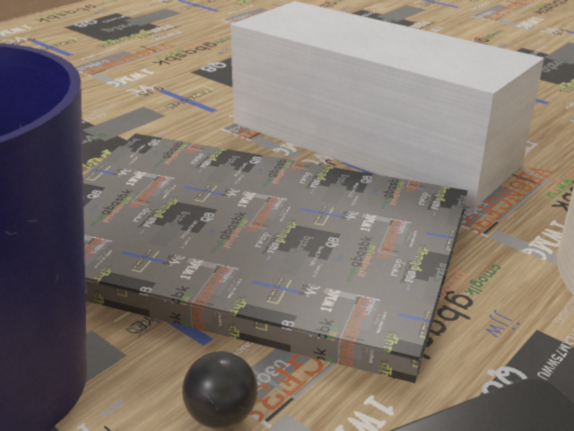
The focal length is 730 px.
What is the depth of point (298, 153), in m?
0.429
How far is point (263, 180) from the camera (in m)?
0.377
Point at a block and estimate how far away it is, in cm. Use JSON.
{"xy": [386, 96], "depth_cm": 38.3}
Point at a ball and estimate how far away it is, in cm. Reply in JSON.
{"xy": [220, 390], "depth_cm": 23.8}
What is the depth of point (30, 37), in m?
0.603
